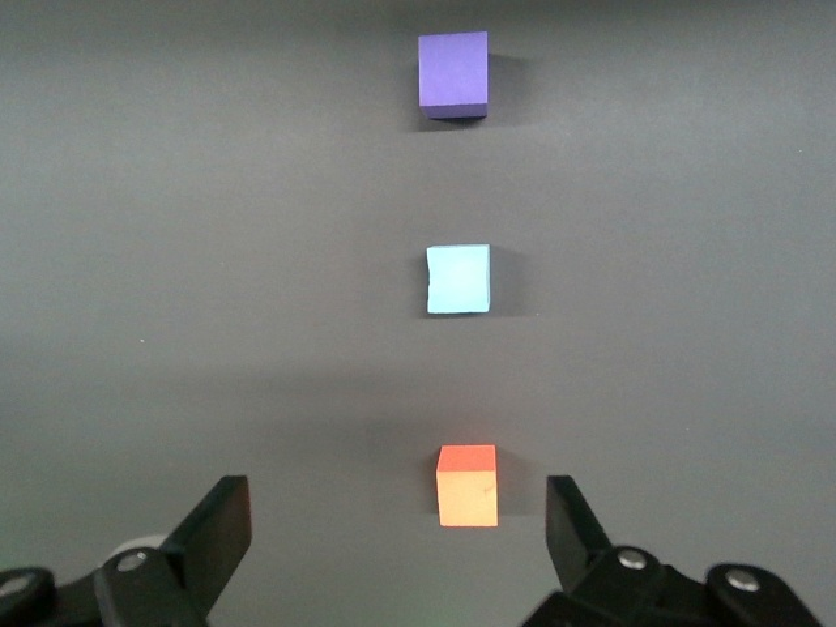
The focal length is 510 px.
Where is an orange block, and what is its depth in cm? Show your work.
Pixel: (465, 473)
Opposite edges: (466, 446), (466, 525)
Apparent span = 525 - 446 = 79 px
Actual span ≈ 8.2 cm
Distance = focal length · actual span / apparent span = 510 · 8.2 / 79 = 52.9 cm
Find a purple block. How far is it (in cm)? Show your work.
Pixel: (451, 59)
Opposite edges: (419, 76), (487, 74)
Apparent span = √((487 - 419)² + (76 - 74)²) = 68 px
Actual span ≈ 6.1 cm
Distance = focal length · actual span / apparent span = 510 · 6.1 / 68 = 45.8 cm
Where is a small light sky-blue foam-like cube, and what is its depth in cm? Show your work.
Pixel: (460, 268)
Opposite edges: (458, 246), (458, 312)
Apparent span = 312 - 246 = 66 px
Actual span ≈ 6.5 cm
Distance = focal length · actual span / apparent span = 510 · 6.5 / 66 = 50.2 cm
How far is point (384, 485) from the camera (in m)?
0.593
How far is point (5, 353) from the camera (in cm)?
63.0
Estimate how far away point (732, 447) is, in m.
0.532
